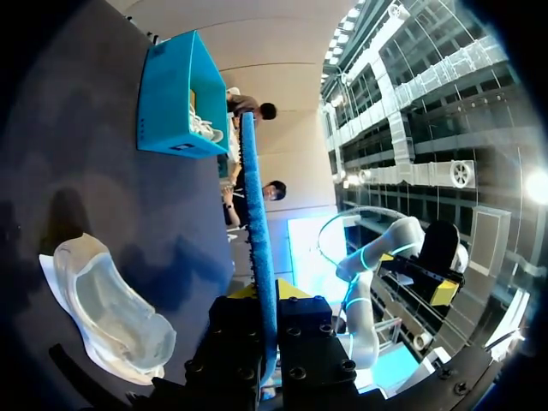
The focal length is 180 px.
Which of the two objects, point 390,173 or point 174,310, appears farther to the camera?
point 390,173

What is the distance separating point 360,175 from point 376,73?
3606 millimetres

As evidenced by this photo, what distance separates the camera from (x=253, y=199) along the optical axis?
75 mm

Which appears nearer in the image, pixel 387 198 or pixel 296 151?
pixel 296 151

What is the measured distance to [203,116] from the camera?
62.1 cm

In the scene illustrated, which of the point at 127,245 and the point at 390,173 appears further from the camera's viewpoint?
the point at 390,173

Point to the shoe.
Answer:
[106,304]

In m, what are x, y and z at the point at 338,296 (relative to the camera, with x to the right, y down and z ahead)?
(0.770, 1.007, 1.830)

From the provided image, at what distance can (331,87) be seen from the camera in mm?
5782

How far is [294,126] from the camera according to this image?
94.12 inches

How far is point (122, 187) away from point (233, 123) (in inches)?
70.12

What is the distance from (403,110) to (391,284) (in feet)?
17.622

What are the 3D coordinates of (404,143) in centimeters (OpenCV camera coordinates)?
(329.8, -165.4, 340.5)

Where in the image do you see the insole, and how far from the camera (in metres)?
[258, 214], 0.074 metres

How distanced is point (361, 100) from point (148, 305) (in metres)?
6.716

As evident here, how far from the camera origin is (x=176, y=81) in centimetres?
27.0

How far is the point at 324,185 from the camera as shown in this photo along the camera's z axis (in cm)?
237.3

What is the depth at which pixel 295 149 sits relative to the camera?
238.7cm

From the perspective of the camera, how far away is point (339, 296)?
5.998 feet
